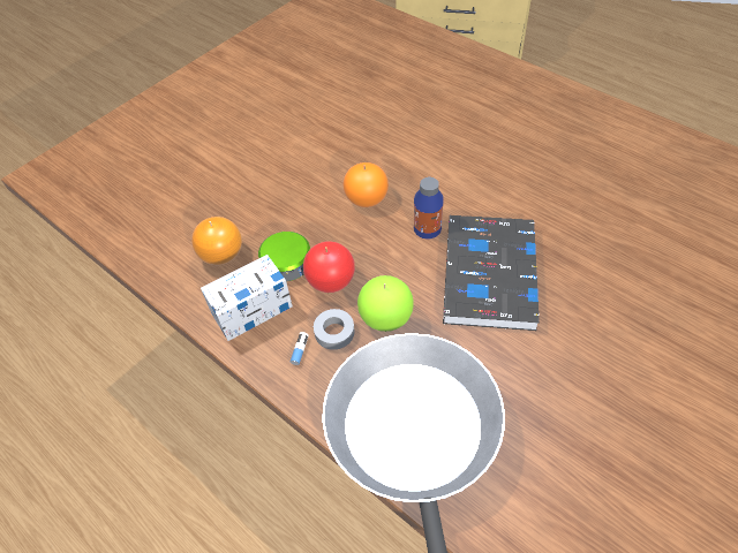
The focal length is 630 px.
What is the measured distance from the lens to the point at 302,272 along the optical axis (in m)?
1.022

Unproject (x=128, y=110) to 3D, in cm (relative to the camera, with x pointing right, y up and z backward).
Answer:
(-50.4, 34.9, -132.1)

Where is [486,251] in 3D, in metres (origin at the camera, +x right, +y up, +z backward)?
(0.189, 0.040, -1.017)

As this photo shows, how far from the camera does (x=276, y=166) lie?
1.195 meters

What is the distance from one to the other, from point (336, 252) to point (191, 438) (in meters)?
1.028

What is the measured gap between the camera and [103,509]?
1.644 meters

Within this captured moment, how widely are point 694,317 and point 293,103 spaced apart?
0.854 metres

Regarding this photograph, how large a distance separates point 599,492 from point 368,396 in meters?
0.324

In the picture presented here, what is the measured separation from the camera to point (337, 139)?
1234 mm

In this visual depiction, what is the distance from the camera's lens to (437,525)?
0.737 meters

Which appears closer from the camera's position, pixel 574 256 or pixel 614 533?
pixel 614 533

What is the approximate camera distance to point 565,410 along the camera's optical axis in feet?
2.852

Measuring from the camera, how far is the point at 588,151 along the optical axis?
46.53 inches

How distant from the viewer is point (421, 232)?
105.9cm

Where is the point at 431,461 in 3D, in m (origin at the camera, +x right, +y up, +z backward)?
(0.083, -0.244, -0.830)

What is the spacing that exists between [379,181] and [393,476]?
1.615ft

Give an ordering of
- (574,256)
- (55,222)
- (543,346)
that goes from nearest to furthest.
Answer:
(543,346) → (574,256) → (55,222)

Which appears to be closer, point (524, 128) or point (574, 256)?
point (574, 256)

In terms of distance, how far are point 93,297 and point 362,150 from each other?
4.179ft

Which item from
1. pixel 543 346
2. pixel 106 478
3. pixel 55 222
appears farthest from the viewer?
pixel 106 478

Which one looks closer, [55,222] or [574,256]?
[574,256]

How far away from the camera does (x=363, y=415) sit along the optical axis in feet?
2.868

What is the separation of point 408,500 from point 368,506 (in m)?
0.918
